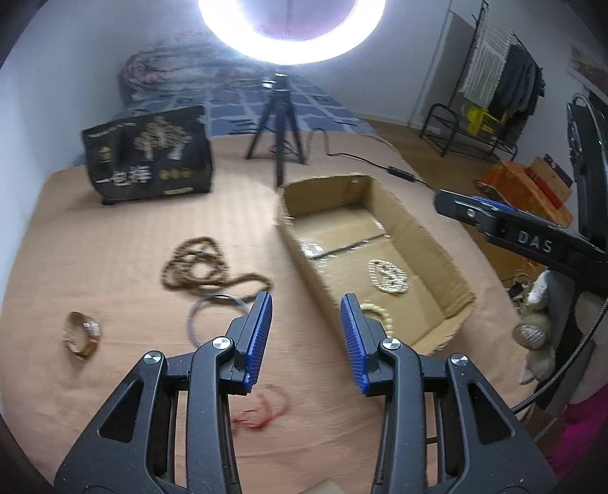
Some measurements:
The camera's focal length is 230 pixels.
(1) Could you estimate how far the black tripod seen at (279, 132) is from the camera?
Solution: 35.3 cm
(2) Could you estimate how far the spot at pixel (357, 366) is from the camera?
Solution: 7.4 cm
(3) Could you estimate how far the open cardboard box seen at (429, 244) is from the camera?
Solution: 29.1 cm
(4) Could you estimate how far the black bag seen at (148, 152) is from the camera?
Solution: 28.9 cm
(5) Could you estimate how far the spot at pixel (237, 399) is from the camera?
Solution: 18.3 cm
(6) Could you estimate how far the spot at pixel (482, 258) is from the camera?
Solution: 38.0 cm
